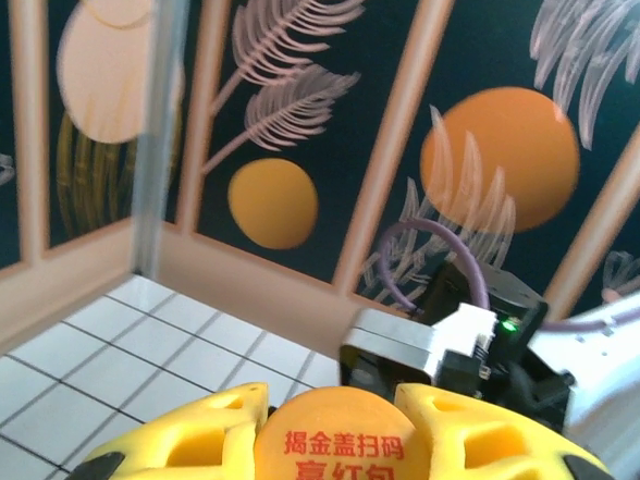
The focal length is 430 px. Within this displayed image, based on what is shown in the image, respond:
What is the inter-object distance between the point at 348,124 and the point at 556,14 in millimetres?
327

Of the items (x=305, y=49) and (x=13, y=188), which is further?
(x=305, y=49)

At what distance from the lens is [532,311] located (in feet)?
0.85

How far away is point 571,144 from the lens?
0.64 m

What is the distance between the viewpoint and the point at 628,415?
0.42m

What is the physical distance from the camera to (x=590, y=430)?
1.454ft

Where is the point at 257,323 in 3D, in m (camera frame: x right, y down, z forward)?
(-0.133, 0.178, 0.910)

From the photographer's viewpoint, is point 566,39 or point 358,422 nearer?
point 358,422

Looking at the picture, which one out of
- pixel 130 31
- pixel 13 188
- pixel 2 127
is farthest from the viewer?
pixel 130 31

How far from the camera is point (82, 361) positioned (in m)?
0.64

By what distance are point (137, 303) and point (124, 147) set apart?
0.29 meters

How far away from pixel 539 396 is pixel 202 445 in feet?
0.93

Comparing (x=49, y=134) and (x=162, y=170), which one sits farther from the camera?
(x=162, y=170)

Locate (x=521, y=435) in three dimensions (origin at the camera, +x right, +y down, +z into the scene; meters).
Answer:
(0.032, 0.031, 0.067)

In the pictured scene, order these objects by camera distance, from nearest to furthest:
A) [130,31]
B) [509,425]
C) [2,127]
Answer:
[509,425] → [2,127] → [130,31]

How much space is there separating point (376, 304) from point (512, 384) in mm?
545

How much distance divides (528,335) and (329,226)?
54.6cm

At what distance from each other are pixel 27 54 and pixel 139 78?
222 millimetres

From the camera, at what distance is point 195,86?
784 mm

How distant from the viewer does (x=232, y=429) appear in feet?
0.23

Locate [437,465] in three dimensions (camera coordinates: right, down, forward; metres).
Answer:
(0.017, 0.032, 0.060)

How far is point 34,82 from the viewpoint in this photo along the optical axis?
563 millimetres

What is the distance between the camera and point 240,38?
0.73 m
